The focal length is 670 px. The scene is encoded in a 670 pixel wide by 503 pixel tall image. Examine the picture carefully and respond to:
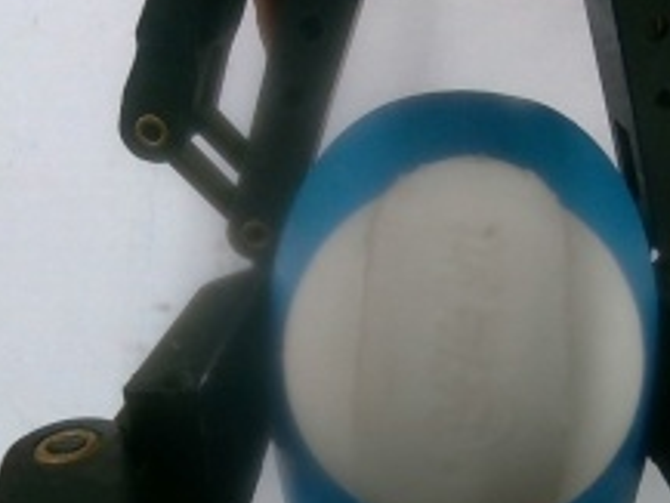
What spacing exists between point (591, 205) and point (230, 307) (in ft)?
0.155

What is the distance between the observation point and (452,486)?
7.2 cm

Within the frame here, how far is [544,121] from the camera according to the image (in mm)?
75

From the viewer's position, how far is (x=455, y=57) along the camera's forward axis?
0.361m

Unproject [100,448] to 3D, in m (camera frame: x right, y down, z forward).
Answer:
(-0.025, 0.021, 0.071)

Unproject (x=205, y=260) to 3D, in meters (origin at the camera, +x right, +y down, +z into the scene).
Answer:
(-0.068, 0.005, 0.365)

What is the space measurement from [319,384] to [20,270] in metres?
0.352

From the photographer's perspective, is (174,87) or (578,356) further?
(174,87)

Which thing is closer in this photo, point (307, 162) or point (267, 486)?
point (307, 162)

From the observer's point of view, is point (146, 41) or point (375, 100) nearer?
point (146, 41)

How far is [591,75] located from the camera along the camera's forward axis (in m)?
0.350

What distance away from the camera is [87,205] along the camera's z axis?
381 millimetres

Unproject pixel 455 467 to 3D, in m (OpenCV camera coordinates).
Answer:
(0.013, 0.024, 0.071)

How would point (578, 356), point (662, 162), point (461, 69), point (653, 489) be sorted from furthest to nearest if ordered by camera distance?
point (461, 69) → point (653, 489) → point (662, 162) → point (578, 356)

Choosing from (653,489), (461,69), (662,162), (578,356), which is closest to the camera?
(578,356)

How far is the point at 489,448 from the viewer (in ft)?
0.232

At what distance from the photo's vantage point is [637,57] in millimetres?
94

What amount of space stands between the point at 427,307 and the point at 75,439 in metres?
0.041

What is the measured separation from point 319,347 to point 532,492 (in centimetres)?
2.9

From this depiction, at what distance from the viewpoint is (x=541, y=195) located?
0.233ft

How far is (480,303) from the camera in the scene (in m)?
0.071

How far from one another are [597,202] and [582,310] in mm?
13
